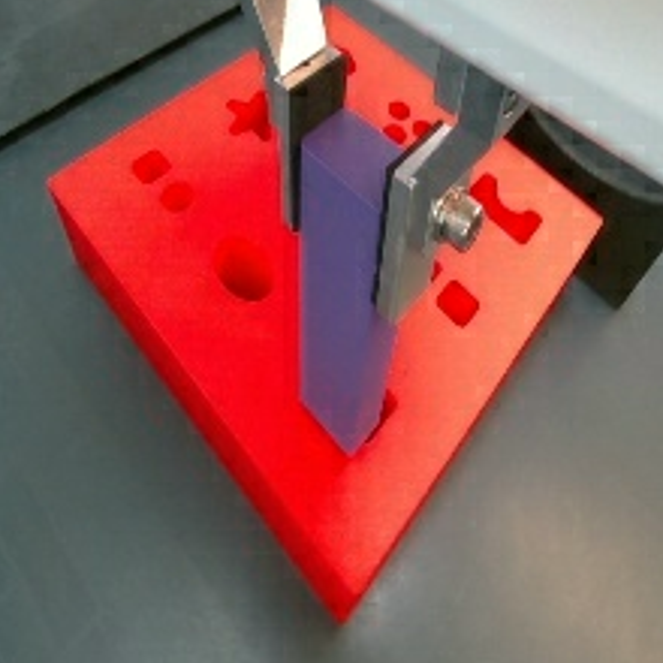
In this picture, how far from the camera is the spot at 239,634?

Roughly 8.3 in

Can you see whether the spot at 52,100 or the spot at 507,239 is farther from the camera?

The spot at 52,100

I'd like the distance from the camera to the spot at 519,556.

Roughly 9.4 in

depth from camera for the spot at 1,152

Roughly 13.0 in

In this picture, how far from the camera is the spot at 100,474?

Roughly 9.3 in

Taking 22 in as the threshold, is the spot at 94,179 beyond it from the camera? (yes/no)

No

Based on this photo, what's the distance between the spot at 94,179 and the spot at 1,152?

Roughly 5.2 in

